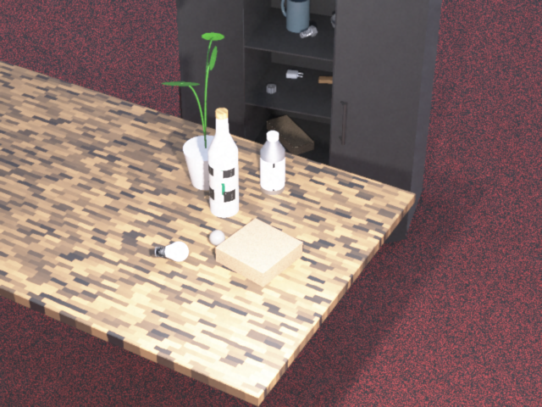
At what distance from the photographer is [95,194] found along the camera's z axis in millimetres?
2918

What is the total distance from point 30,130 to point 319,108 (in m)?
1.059

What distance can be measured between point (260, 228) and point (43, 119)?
33.75 inches

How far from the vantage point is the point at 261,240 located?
106.05 inches

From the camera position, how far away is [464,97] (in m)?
4.684

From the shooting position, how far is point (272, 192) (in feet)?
9.552

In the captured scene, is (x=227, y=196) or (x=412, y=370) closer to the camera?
(x=227, y=196)

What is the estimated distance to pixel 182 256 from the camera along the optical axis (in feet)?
8.766

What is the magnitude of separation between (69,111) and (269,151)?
73.1cm

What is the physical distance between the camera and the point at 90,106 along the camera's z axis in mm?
3270

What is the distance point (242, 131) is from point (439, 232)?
801mm

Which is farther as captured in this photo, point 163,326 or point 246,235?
point 246,235

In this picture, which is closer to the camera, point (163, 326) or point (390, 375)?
point (163, 326)

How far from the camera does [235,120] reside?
149.37 inches

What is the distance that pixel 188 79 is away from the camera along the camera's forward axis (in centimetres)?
348.5

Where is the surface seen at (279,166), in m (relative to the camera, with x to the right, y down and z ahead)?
(0.023, -0.097, 2.869)

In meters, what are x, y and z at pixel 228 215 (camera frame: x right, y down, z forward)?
(-0.111, 0.032, 2.839)
